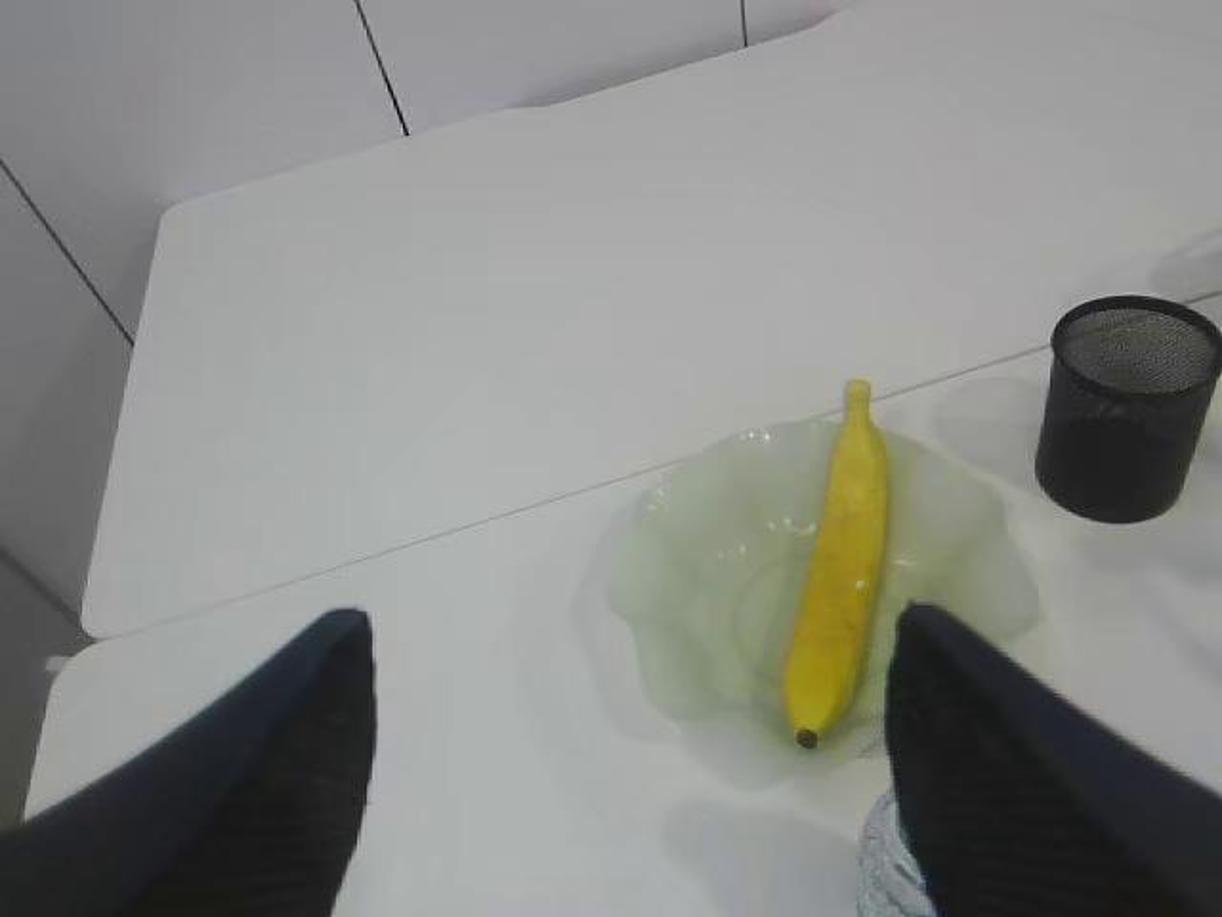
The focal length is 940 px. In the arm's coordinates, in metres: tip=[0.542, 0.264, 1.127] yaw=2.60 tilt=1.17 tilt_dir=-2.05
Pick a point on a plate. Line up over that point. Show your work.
Plate: at (697, 574)
Where the gripper would land: below the picture
Gap right in the picture ~ -0.006 m
Gap up in the picture ~ 0.276 m
Picture right, in the arm's axes = (cos(yaw), sin(yaw)) = (cos(2.60), sin(2.60)) = (-0.857, 0.516)
Picture up, in the arm's axes = (-sin(yaw), cos(yaw)) = (-0.516, -0.857)
Move = gap right * picture right + gap up * picture up = -0.006 * (-0.857, 0.516) + 0.276 * (-0.516, -0.857) = (-0.137, -0.240) m
Target = tip + move = (0.542, 0.264) + (-0.137, -0.240) = (0.405, 0.024) m
Length of the move = sqrt((-0.137)**2 + (-0.240)**2) = 0.276 m
Lined up before the move (within 0.02 m)? 0.276 >= 0.02, so no
